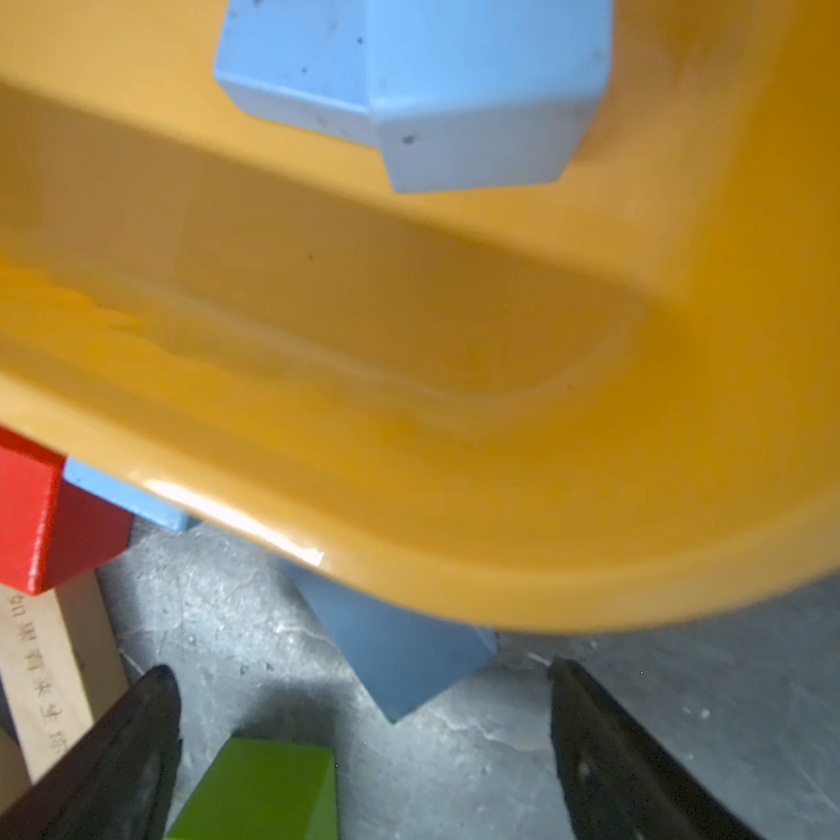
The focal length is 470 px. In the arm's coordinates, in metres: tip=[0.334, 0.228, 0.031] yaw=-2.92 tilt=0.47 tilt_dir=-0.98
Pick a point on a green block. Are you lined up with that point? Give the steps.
Green block: pixel (262, 794)
Spot straight below the gripper: (372, 664)
Offset right in the image ≈ -0.026 m
Offset up in the image ≈ -0.032 m
Image right, in the arm's axes = (cos(yaw), sin(yaw)) = (cos(-2.92), sin(-2.92)) = (-0.976, -0.220)
Image up, in the arm's axes = (-sin(yaw), cos(yaw)) = (0.220, -0.976)
Move = offset right × image right + offset up × image up = -0.026 × (-0.976, -0.220) + (-0.032) × (0.220, -0.976) = (0.018, 0.037) m
New position = tip + move = (0.334, 0.228) + (0.018, 0.037) = (0.352, 0.265) m
Length of the move = √(0.018² + 0.037²) = 0.041 m
Lined up (within 0.02 m)? 0.041 ≥ 0.02, so no
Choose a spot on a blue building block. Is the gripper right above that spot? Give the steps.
Blue building block: pixel (407, 652)
Spot straight below the gripper: (372, 664)
Offset right in the image ≈ 0.008 m
Offset up in the image ≈ 0.003 m
Image right, in the arm's axes = (cos(yaw), sin(yaw)) = (cos(-2.92), sin(-2.92)) = (-0.976, -0.220)
Image up, in the arm's axes = (-sin(yaw), cos(yaw)) = (0.220, -0.976)
Move = offset right × image right + offset up × image up = 0.008 × (-0.976, -0.220) + 0.003 × (0.220, -0.976) = (-0.007, -0.005) m
New position = tip + move = (0.334, 0.228) + (-0.007, -0.005) = (0.327, 0.223) m
Length of the move = √((-0.007)² + (-0.005)²) = 0.009 m
Lined up (within 0.02 m)? 0.009 < 0.02, so yes
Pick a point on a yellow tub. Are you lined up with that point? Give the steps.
Yellow tub: pixel (29, 211)
Spot straight below the gripper: (372, 664)
Offset right in the image ≈ -0.093 m
Offset up in the image ≈ 0.100 m
Image right, in the arm's axes = (cos(yaw), sin(yaw)) = (cos(-2.92), sin(-2.92)) = (-0.976, -0.220)
Image up, in the arm's axes = (-sin(yaw), cos(yaw)) = (0.220, -0.976)
Move = offset right × image right + offset up × image up = -0.093 × (-0.976, -0.220) + 0.100 × (0.220, -0.976) = (0.113, -0.077) m
New position = tip + move = (0.334, 0.228) + (0.113, -0.077) = (0.447, 0.151) m
Length of the move = √(0.113² + (-0.077)²) = 0.137 m
Lined up (within 0.02 m)? 0.137 ≥ 0.02, so no
